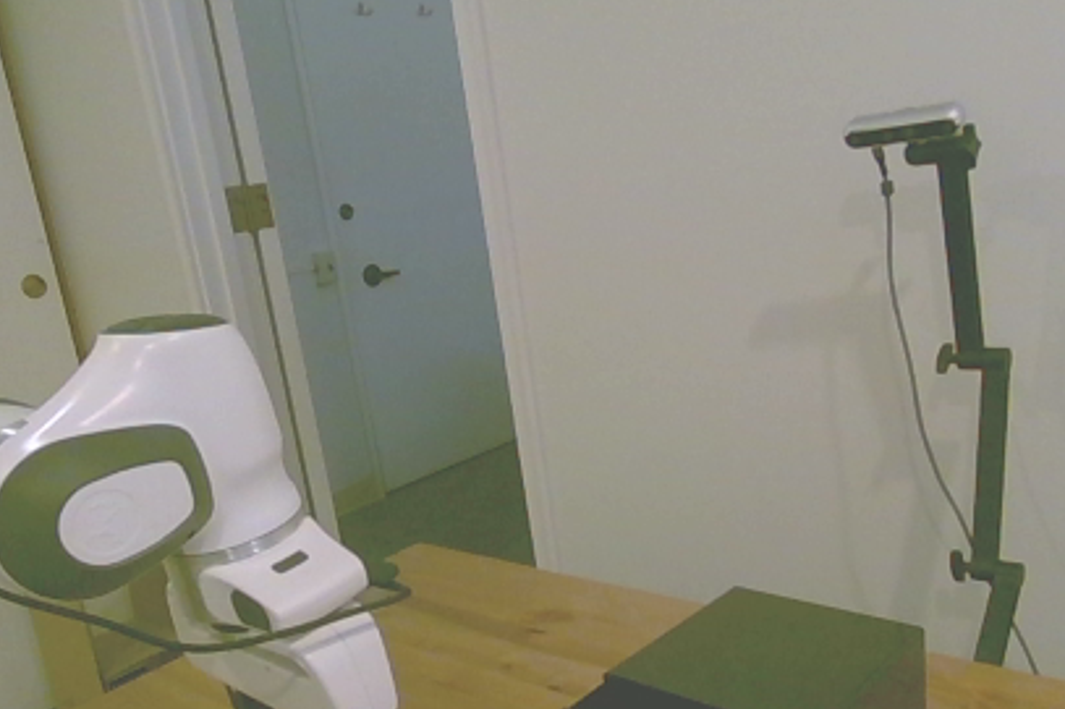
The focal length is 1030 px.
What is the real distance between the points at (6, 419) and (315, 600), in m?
0.190
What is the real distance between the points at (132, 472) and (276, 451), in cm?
9.7
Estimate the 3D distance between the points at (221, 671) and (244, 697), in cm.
2.5
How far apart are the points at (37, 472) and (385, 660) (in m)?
0.215
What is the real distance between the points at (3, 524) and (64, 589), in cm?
4.4
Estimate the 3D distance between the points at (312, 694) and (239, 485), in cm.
13.1
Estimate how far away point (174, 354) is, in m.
0.556
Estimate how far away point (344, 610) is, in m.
0.598
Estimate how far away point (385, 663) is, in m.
0.605
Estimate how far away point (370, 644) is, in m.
0.598
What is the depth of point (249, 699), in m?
0.697
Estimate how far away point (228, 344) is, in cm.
57.9
